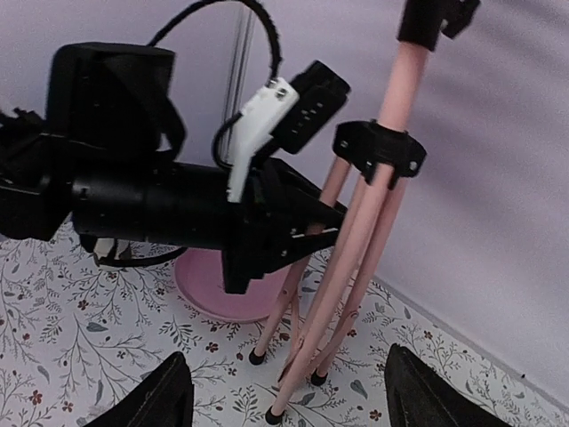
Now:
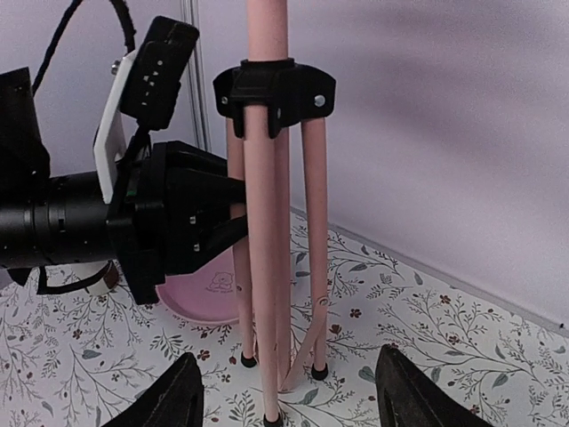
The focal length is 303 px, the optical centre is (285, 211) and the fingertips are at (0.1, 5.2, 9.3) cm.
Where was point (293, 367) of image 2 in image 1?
[305, 370]
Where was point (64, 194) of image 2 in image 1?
[180, 181]
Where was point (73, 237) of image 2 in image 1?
[182, 223]
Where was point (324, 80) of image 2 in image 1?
[420, 151]
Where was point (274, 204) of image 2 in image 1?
[368, 236]
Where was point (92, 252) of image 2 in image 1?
[192, 239]
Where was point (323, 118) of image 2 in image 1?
[408, 178]
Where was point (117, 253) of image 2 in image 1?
[232, 247]
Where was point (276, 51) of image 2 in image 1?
[401, 125]
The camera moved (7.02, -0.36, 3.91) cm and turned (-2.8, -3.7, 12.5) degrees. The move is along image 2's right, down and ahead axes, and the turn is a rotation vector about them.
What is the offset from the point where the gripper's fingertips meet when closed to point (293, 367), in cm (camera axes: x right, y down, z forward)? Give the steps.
Same point in image 1: (305, 370)
Lens distortion: too large to triangulate
Depth by eye ≈ 27.1 cm
Right of the camera ≈ 0.8 cm
Down from the camera ≈ 15.3 cm
Offset = (right, down, depth) - fingertips = (0.8, 15.3, 27.1) - (0.1, 5.2, 9.3) = (0.7, 10.1, 17.8) cm
Would the fingertips close on that exact spot? no
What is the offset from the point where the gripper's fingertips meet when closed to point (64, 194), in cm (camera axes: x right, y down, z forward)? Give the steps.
Same point in image 1: (180, 181)
Lens distortion: too large to triangulate
Depth by eye ≈ 14.0 cm
Right of the camera ≈ -12.5 cm
Down from the camera ≈ -1.0 cm
Offset = (right, down, depth) - fingertips = (-12.5, -1.0, 14.0) - (0.1, 5.2, 9.3) = (-12.6, -6.2, 4.7) cm
Would the fingertips close on that exact spot? no
